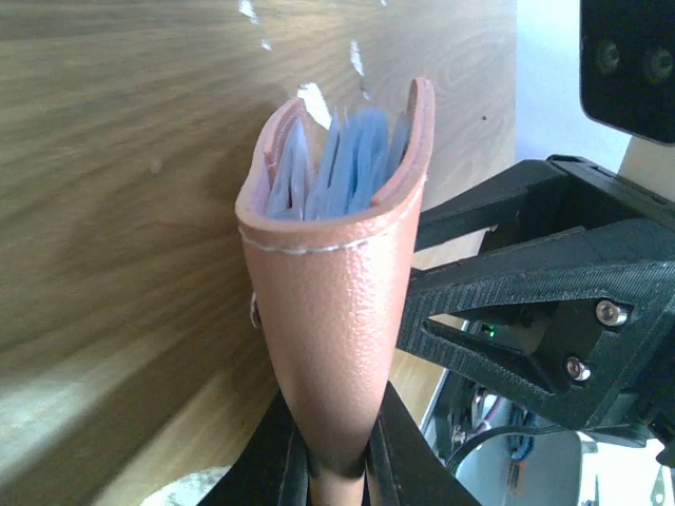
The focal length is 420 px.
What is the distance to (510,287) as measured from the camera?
10.7 centimetres

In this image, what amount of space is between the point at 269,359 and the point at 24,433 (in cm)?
6.5

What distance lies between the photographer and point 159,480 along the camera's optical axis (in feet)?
0.310

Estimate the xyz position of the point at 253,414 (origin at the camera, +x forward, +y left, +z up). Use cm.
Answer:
(12.1, 2.4, -4.6)

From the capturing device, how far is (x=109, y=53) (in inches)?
2.98

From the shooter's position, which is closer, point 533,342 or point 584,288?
point 584,288

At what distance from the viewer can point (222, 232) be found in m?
0.104

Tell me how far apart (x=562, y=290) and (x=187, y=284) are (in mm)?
93

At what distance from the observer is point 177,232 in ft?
0.304

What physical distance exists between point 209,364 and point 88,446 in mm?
31

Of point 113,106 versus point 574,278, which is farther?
point 574,278

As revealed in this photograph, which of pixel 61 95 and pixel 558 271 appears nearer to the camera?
pixel 61 95

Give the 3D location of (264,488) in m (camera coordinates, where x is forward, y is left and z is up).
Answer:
(0.060, 0.010, -0.034)

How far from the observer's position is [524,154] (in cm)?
53.8

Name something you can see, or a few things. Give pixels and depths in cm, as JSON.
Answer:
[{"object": "holder", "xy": [328, 306], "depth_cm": 4.8}]

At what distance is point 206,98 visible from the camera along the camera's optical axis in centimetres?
9.6

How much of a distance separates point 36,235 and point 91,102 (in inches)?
1.01

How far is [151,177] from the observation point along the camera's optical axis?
8.6 cm
